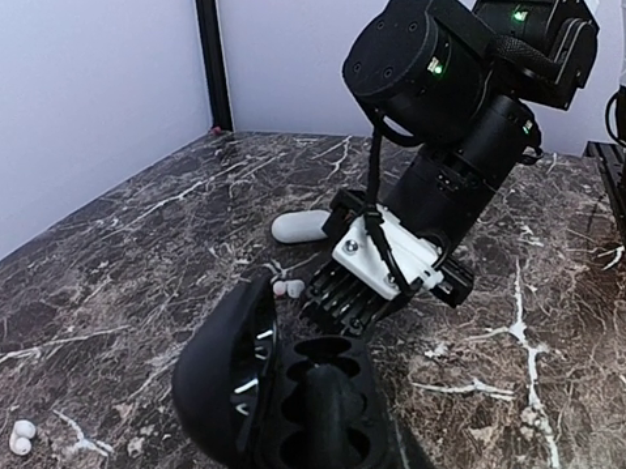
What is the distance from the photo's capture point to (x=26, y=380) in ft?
1.022

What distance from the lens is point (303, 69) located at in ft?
2.659

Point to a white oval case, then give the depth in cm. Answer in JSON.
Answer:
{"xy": [302, 227], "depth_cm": 45.9}

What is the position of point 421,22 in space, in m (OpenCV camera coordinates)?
(0.052, -0.102, 0.195)

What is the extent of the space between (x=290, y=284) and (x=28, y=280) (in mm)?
317

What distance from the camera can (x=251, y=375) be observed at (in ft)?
0.273

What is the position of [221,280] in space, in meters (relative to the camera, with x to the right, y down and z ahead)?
(-0.087, 0.044, 0.420)

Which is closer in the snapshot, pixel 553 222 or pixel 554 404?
pixel 554 404

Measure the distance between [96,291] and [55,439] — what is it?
0.185 meters

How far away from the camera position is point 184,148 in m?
0.799

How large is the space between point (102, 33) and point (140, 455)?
2.066 ft

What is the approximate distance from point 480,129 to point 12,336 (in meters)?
0.437

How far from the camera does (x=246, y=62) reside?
2.810ft

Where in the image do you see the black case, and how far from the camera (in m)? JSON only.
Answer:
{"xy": [311, 418], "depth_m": 0.072}

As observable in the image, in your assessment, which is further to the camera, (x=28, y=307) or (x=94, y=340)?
(x=28, y=307)

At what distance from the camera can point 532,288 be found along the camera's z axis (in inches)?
14.16

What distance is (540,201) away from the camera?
19.34 inches

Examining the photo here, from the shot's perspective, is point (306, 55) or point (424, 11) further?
point (306, 55)

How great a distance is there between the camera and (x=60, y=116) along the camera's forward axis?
1.903ft
